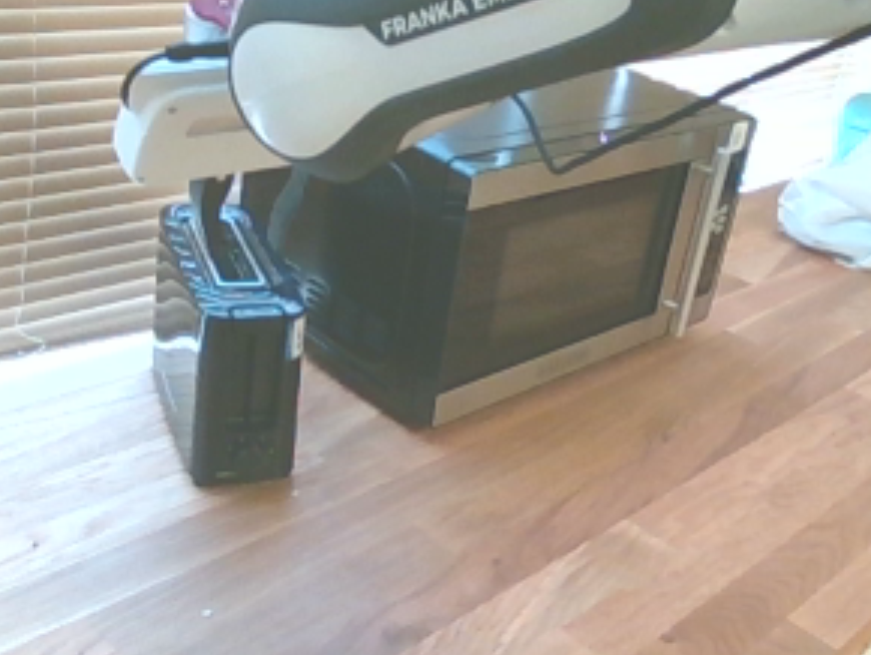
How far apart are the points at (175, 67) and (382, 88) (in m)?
0.205
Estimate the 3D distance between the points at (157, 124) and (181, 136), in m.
0.021
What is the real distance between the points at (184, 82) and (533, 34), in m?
0.277
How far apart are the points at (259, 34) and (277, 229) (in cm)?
32.2
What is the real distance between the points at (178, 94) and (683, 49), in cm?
32.2
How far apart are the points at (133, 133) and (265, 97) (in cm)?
17.7
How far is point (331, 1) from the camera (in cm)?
50.7
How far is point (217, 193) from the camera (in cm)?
76.0
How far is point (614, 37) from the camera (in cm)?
44.3
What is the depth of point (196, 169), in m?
0.719
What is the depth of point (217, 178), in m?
0.748
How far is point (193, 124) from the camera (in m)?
0.690
